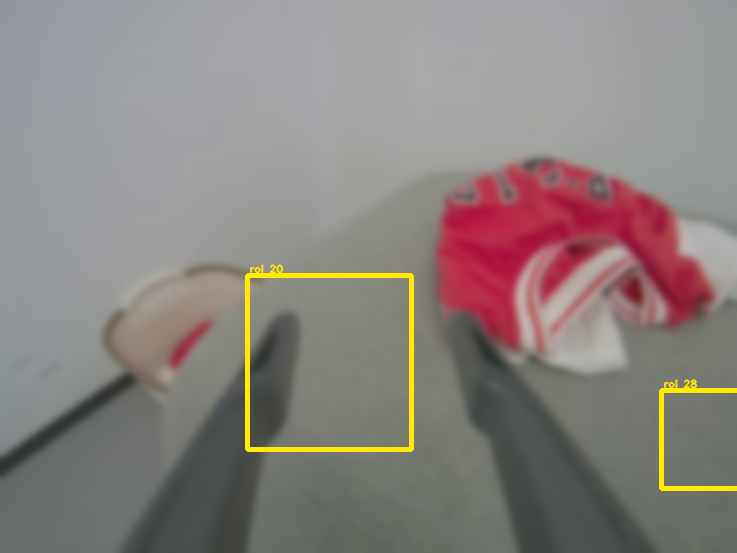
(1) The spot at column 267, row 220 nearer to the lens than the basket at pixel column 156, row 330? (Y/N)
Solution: N
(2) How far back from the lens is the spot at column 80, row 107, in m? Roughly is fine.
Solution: 0.50
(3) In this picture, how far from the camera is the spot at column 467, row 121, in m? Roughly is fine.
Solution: 0.65
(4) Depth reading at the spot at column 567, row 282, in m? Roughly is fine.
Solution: 0.24
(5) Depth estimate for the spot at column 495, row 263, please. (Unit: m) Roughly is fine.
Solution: 0.28
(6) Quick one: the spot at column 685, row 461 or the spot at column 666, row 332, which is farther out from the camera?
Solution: spot at column 666, row 332
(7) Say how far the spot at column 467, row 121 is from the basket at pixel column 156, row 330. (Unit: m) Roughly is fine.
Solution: 0.68
